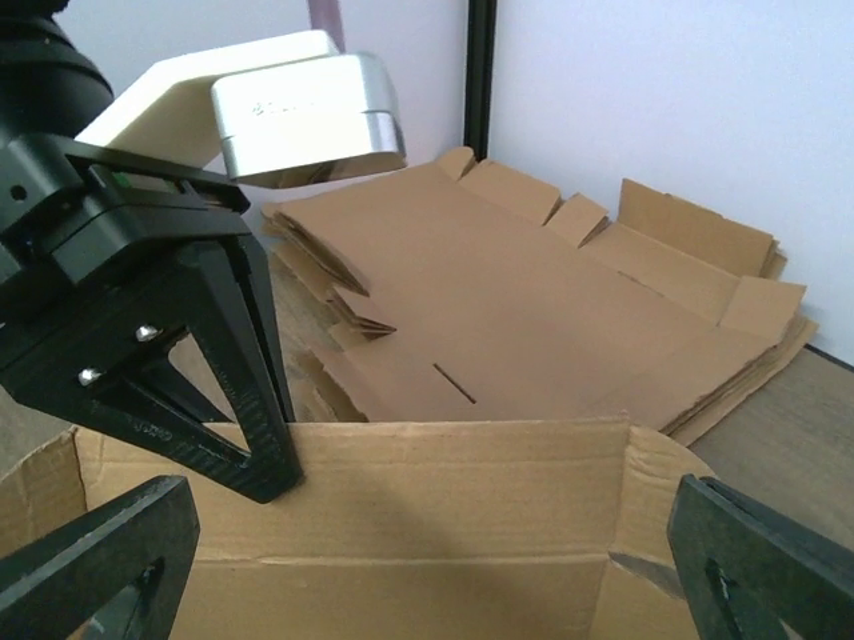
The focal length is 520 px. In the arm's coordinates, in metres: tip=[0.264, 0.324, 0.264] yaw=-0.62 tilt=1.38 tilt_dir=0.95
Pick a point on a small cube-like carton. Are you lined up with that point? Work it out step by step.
Small cube-like carton: pixel (441, 530)
Spot straight below the gripper: below the picture
Offset right in the picture ≈ 0.003 m
Offset up in the picture ≈ 0.039 m
Picture right, in the arm's axes = (cos(yaw), sin(yaw)) = (cos(-0.62), sin(-0.62)) = (0.814, -0.581)
Picture up, in the arm's axes = (-sin(yaw), cos(yaw)) = (0.581, 0.814)
Move = offset right × picture right + offset up × picture up = 0.003 × (0.814, -0.581) + 0.039 × (0.581, 0.814) = (0.025, 0.030) m
Target = tip + move = (0.264, 0.324) + (0.025, 0.030) = (0.289, 0.354) m
Length of the move = √(0.025² + 0.030²) = 0.039 m
Lined up (within 0.02 m)? 0.039 ≥ 0.02, so no
